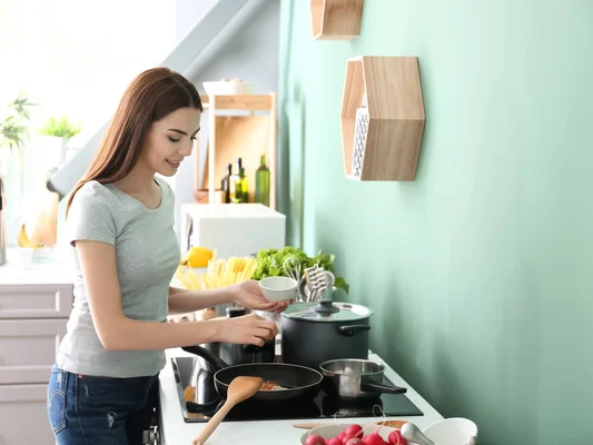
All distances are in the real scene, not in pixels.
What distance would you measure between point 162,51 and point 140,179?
9.17ft

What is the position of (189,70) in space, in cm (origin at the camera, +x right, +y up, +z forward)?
(-56, 80, 411)

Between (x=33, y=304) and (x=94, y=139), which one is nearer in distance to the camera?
(x=33, y=304)

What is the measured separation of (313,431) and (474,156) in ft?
2.11

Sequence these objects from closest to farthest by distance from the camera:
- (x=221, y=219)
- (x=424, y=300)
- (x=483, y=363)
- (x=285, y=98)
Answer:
(x=483, y=363), (x=424, y=300), (x=221, y=219), (x=285, y=98)

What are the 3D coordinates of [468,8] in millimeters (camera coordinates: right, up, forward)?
(351, 436, 1600)

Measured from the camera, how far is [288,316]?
180 centimetres

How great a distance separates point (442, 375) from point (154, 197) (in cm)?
77

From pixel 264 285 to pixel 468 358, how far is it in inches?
22.6

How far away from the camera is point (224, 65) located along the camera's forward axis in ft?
13.5

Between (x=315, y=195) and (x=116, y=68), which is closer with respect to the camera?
(x=315, y=195)

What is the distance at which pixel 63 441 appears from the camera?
170 centimetres

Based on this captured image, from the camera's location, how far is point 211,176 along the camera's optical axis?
3683 millimetres

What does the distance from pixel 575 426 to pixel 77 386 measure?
3.37 ft

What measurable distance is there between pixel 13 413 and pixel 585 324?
108 inches

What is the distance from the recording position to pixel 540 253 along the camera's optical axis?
1.31 metres

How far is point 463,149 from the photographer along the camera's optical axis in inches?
64.1

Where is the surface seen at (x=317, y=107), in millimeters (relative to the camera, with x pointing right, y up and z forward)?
(84, 458, 3115)

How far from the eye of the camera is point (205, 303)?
2025mm

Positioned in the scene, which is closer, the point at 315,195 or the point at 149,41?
the point at 315,195

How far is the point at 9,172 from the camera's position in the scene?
4.38 m

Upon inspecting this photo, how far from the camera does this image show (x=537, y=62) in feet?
4.28

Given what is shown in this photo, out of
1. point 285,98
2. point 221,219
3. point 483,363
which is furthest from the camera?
point 285,98
